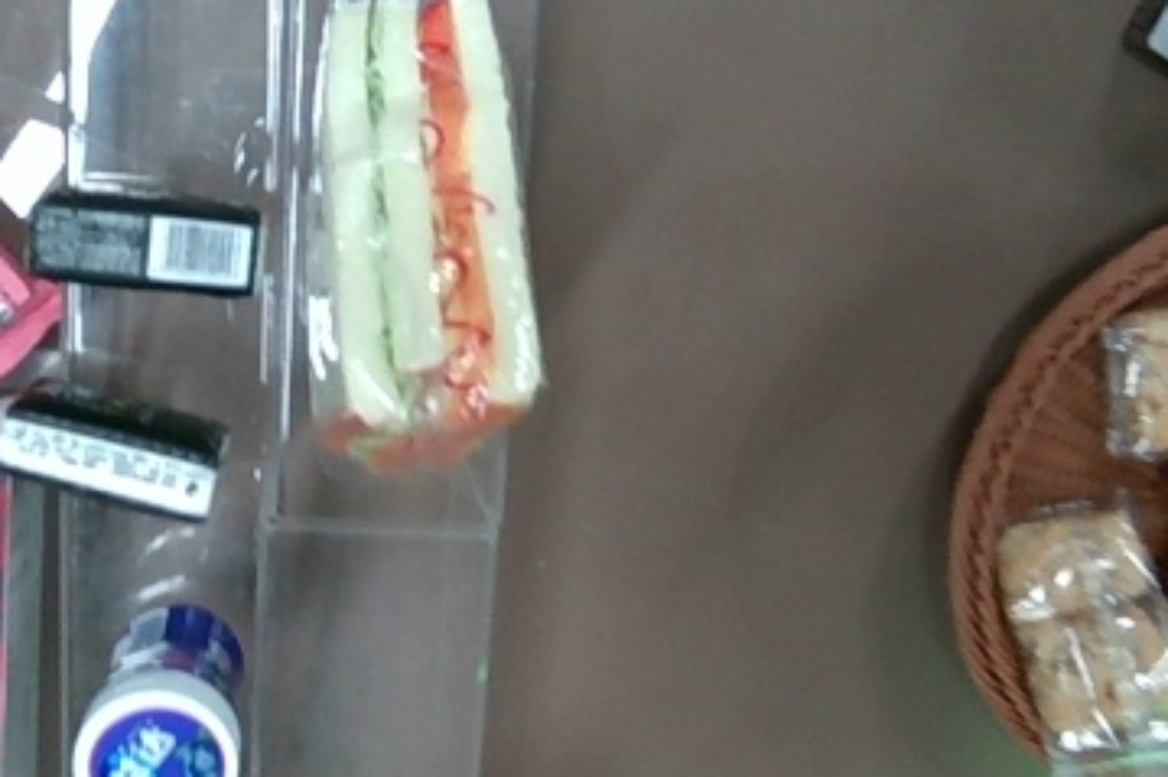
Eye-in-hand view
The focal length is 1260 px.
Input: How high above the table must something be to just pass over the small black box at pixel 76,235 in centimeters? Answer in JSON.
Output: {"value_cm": 14.3}
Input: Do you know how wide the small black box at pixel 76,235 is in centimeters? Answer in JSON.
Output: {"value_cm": 3.0}
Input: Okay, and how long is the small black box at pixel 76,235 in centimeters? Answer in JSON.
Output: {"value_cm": 7.1}
